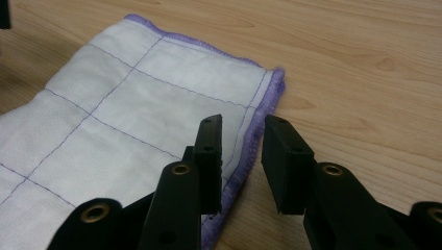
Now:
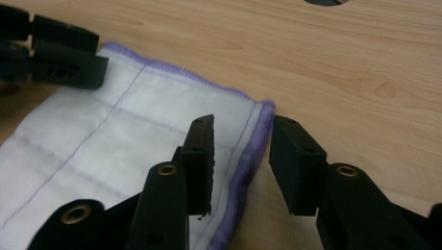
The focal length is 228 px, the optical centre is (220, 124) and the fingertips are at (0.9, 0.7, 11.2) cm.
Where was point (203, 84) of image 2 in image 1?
[218, 54]
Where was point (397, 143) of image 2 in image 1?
[396, 108]
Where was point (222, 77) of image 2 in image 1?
[235, 50]
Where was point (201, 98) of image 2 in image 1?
[217, 65]
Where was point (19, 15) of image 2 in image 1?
out of view
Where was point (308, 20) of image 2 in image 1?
[315, 3]
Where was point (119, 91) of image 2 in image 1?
[138, 54]
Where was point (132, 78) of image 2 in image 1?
[151, 45]
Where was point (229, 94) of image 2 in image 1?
[242, 62]
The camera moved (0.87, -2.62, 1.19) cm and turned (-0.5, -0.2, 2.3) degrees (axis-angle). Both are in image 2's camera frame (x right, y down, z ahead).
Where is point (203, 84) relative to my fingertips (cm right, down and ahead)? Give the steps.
In image 1: (218, 54)
Lens distortion: small
With the camera's turn undone = (218, 54) rotated by (0.5, 0.2, -2.3) degrees = (216, 52)
Shift in y = 52 - 84 = -32 px
Pixels from centre = 52 - 124 = -72 px
Depth = (focal length × move down - pixels from centre × move ahead) / shift = (228 × (-2.62) - (-72) × 1.19) / (-32) = (-597.36 - (-85.68)) / (-32) = -511.68 / (-32) = 16.0 cm
Right of the camera = (x - centre x) × depth / focal length = (203 - 220) × 16.0 / 228 = -1.2 cm
Down from the camera = (y - centre y) × depth / focal length = (84 - 124) × 16.0 / 228 = -2.8 cm
Offset = (right, down, depth) - fingertips = (-1.2, -2.8, 16.0) - (0.9, 0.7, 11.2) = (-2.1, -3.5, 4.8) cm
Would the fingertips close on that exact spot? no
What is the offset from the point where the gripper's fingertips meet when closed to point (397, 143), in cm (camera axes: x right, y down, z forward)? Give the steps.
In image 1: (396, 108)
Lens distortion: small
With the camera's turn undone = (396, 108) rotated by (0.5, 0.2, -2.3) degrees = (397, 99)
Shift in y = 99 - 143 = -44 px
Pixels from centre = 99 - 124 = -25 px
Depth = (focal length × move down - pixels from centre × move ahead) / shift = (228 × (-2.62) - (-25) × 1.19) / (-44) = (-597.36 - (-29.75)) / (-44) = -567.61 / (-44) = 12.9 cm
Right of the camera ≈ 10.2 cm
Down from the camera ≈ 1.1 cm
Offset = (right, down, depth) - fingertips = (10.2, 1.1, 12.9) - (0.9, 0.7, 11.2) = (9.3, 0.4, 1.7) cm
Would the fingertips close on that exact spot? no
